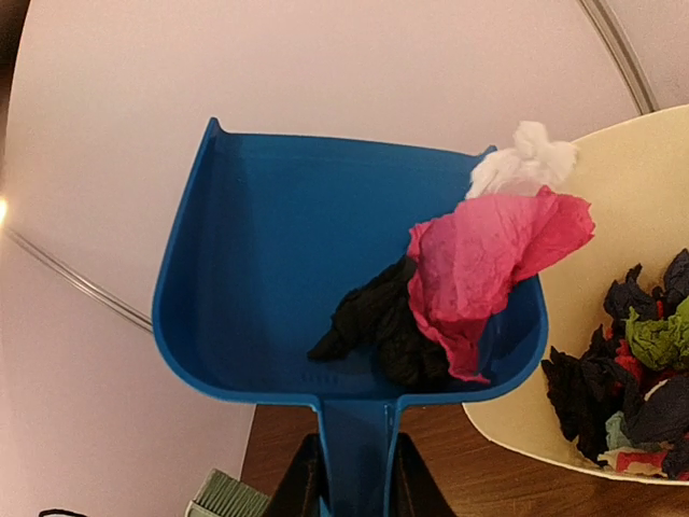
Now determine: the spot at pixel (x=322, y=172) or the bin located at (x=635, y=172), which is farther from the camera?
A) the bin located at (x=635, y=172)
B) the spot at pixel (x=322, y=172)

A)

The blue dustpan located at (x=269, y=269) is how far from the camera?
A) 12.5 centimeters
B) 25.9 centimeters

A)

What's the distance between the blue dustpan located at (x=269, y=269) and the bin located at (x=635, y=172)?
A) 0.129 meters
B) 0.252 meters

B)

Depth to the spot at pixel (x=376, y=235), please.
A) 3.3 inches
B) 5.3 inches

B)

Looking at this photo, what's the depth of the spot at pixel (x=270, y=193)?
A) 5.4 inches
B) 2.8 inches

A)

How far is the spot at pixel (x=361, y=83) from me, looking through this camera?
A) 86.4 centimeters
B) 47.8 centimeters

B)

